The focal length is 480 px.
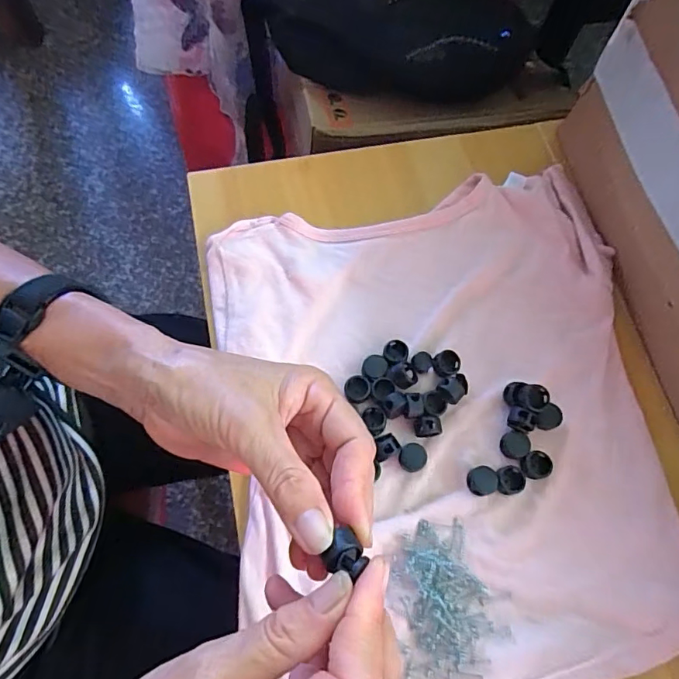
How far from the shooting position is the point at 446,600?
273mm

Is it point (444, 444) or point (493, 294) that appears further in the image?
point (493, 294)

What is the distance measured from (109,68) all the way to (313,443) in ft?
3.901

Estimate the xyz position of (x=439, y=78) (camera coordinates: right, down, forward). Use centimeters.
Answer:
(9.8, -25.7, 47.2)

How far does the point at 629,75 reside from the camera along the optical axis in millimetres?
316

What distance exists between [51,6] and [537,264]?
131.5cm

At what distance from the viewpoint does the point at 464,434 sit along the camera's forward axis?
313 mm

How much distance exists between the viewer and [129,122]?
1029mm

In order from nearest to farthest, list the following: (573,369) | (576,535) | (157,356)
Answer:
1. (157,356)
2. (576,535)
3. (573,369)

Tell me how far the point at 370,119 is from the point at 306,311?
0.253 metres

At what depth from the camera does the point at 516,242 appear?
1.186 feet

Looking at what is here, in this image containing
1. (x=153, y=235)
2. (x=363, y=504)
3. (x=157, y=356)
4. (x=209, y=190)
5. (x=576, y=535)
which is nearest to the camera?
(x=363, y=504)

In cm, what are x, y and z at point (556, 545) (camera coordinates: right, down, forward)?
(13.1, 12.4, 28.9)

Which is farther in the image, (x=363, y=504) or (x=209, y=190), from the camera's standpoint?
(x=209, y=190)

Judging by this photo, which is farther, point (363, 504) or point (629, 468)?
point (629, 468)

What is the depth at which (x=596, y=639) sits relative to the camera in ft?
0.897

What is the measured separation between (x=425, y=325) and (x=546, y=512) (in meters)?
0.141

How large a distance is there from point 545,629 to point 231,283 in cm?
28.9

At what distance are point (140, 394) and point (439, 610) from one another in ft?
0.659

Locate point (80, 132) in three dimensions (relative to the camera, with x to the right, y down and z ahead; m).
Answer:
(-0.549, -0.438, 1.016)

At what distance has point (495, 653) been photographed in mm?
269

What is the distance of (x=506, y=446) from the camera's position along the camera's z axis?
0.309 m

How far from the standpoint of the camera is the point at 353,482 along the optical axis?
20.7 cm
